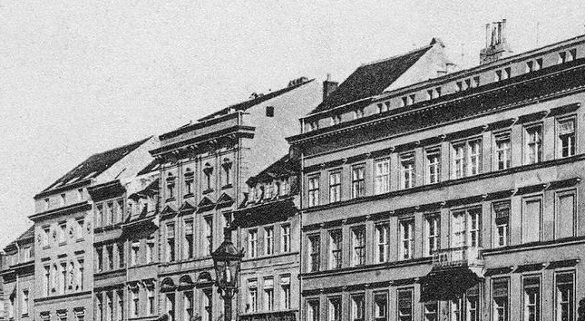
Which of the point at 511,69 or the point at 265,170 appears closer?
the point at 511,69

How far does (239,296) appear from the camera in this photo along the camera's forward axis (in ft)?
249

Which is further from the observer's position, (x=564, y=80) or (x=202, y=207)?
(x=202, y=207)

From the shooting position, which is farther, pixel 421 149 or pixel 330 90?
pixel 330 90

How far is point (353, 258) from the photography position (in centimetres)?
6833

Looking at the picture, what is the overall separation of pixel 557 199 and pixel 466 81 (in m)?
7.37

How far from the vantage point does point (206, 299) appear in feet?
257

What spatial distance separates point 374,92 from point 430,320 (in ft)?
41.2

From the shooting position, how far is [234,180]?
252ft

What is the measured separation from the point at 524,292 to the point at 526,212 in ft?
10.1

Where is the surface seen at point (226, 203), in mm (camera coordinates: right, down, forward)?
(-3323, 2170, 77086)

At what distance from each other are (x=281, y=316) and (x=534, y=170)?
18.5m

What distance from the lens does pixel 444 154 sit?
6312cm

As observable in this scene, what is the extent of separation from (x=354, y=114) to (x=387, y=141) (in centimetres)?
320

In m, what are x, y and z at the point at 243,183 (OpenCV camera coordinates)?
(-2.43, 1.16, 76.33)

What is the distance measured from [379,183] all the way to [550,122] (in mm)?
11556

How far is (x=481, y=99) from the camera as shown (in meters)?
61.0

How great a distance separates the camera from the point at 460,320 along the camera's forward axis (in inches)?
2403

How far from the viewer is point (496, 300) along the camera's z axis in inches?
2358

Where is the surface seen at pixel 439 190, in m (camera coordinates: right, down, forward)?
(6.09, 1.25, 63.14)

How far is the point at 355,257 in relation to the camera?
68.1 metres
